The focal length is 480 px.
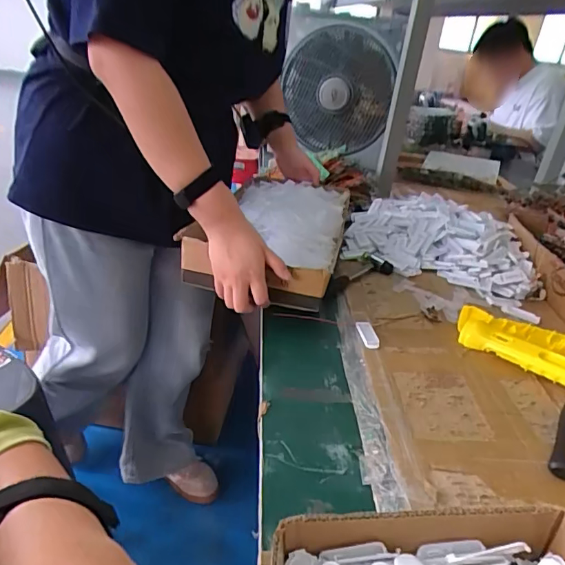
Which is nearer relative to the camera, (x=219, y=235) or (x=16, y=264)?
(x=219, y=235)

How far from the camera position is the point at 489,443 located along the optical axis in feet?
1.68

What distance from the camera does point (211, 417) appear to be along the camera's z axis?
149.8 cm

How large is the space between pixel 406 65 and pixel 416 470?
1.08 meters

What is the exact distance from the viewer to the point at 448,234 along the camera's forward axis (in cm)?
91.4

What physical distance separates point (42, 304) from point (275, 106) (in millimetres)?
805

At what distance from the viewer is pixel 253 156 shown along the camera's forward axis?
2.37 metres

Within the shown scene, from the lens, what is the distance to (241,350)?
4.661 feet

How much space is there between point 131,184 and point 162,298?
0.24 metres

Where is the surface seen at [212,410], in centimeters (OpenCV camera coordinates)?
(-21.9, 40.1, 149.3)

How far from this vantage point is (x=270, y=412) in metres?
0.54

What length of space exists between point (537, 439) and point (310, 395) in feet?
0.84

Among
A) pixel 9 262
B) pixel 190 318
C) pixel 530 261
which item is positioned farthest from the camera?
pixel 9 262

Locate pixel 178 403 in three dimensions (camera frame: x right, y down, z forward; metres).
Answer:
(-0.249, 0.290, 1.143)

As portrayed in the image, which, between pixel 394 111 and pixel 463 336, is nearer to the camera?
pixel 463 336

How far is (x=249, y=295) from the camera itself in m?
0.67

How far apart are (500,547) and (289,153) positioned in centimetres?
80.0

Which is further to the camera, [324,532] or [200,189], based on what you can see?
[200,189]

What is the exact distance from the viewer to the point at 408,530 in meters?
0.35

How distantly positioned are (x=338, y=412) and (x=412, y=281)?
37.9cm

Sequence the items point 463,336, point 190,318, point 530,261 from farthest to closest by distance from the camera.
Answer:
point 190,318
point 530,261
point 463,336

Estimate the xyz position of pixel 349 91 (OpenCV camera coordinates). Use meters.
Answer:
(0.174, -0.493, 1.232)

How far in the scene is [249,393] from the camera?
1.47 metres
